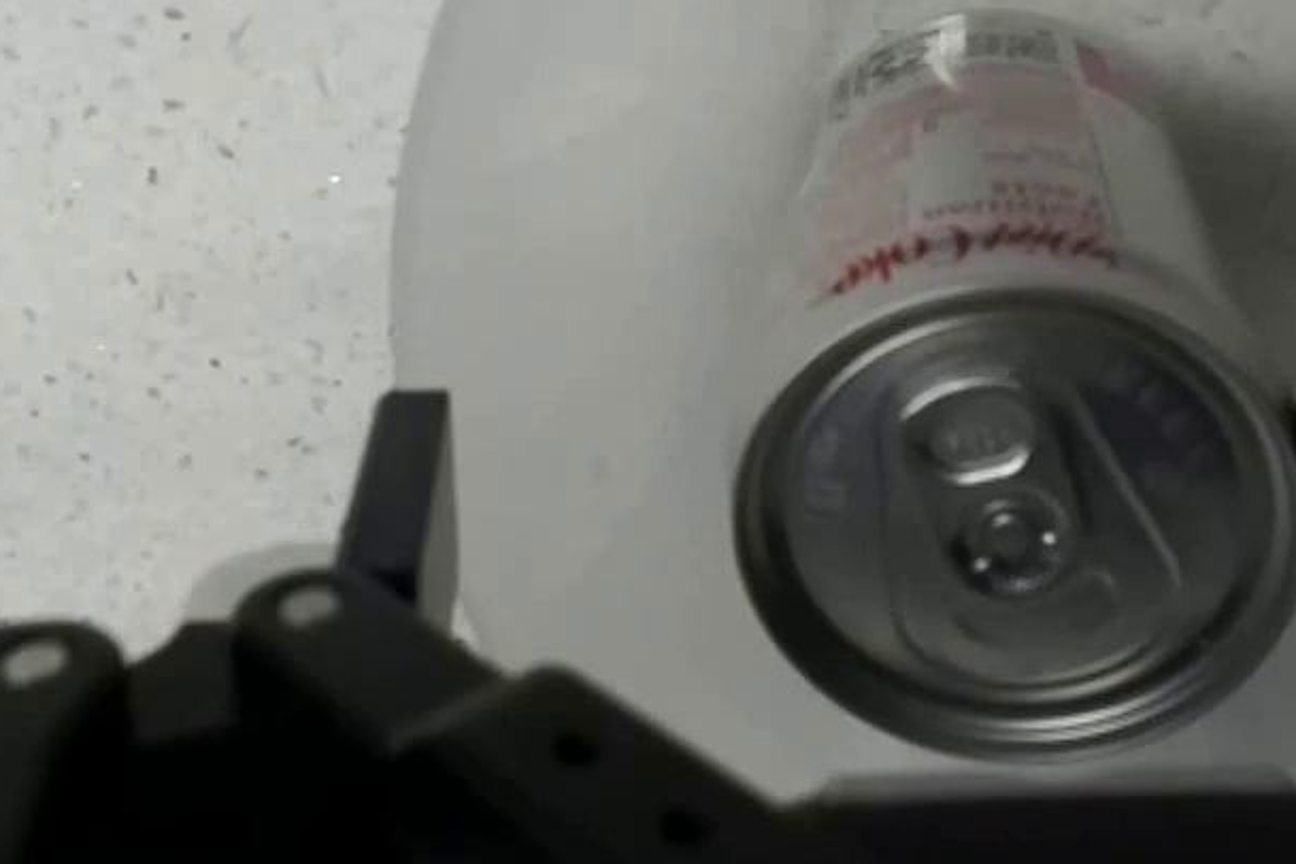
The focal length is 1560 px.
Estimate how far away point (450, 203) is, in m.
0.259
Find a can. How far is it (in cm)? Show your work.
Pixel: (1016, 469)
Endpoints: (737, 508), (1226, 298)
Apparent size = sqrt((1226 - 737)**2 + (508 - 298)**2) = 532 px
Actual size ~ 5.3 cm
Depth = focal length * actual size / apparent size = 1560 * 5.3 / 532 = 15.5 cm
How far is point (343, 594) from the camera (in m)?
0.118
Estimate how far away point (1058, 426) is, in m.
0.152
